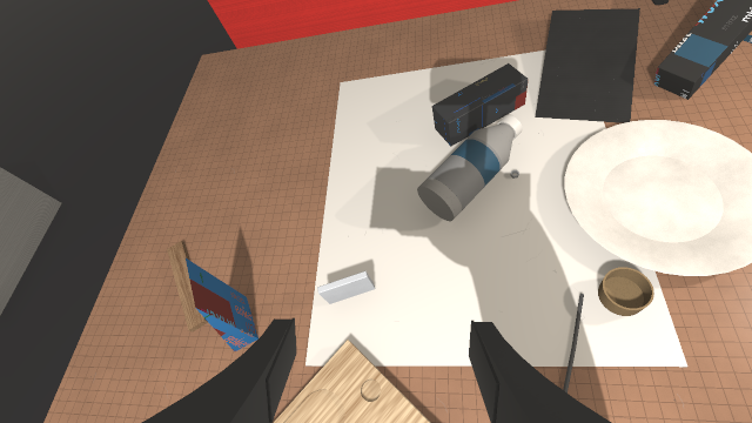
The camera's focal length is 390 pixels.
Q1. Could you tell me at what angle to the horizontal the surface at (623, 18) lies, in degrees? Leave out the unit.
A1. 11

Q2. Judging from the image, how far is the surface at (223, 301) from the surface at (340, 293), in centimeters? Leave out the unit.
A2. 12.8

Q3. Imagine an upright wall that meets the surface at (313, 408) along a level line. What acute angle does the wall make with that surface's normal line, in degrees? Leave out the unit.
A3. 0

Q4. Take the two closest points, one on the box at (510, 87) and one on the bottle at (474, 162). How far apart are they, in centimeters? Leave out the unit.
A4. 2.4

